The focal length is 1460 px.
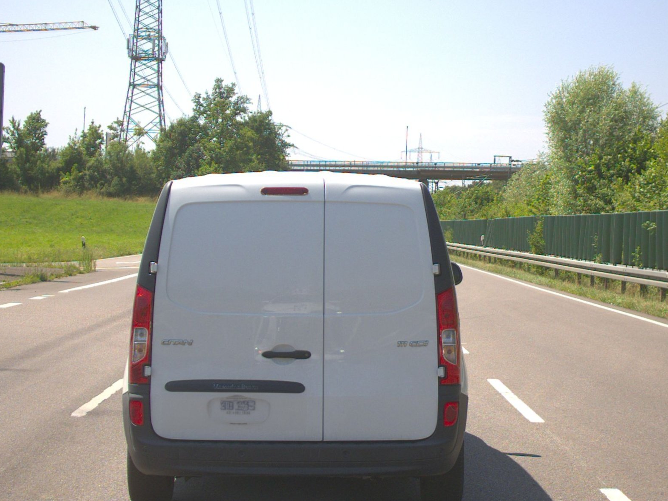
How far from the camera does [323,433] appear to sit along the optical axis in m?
7.06

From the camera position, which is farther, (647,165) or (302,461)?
(647,165)

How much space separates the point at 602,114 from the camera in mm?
53796

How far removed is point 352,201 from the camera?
7.15 meters

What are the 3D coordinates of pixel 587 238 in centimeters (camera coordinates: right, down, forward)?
(691, -32, 3971)

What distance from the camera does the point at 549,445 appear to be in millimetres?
10105

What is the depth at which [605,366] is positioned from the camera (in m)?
16.1

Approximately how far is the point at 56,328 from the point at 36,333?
0.59 metres

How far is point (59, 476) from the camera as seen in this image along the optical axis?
345 inches

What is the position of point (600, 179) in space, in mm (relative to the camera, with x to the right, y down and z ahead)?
(9314, -2467, 51009)

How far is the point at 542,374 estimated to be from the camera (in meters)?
15.1

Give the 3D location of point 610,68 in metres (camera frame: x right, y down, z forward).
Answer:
(10.13, -6.65, 53.39)

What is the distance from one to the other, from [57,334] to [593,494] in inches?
494

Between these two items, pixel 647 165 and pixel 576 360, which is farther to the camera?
pixel 647 165

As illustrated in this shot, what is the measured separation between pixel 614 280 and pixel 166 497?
1169 inches

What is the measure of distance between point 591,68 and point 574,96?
1759 mm

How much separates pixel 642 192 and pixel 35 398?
3416 cm

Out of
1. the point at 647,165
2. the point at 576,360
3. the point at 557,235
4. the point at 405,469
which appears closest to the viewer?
the point at 405,469

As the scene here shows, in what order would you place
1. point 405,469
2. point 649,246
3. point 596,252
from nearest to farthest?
point 405,469 < point 649,246 < point 596,252

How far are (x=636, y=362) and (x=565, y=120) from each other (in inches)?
1486

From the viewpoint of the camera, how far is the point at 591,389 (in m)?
13.8

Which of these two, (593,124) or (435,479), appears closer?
(435,479)

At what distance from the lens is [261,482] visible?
701cm
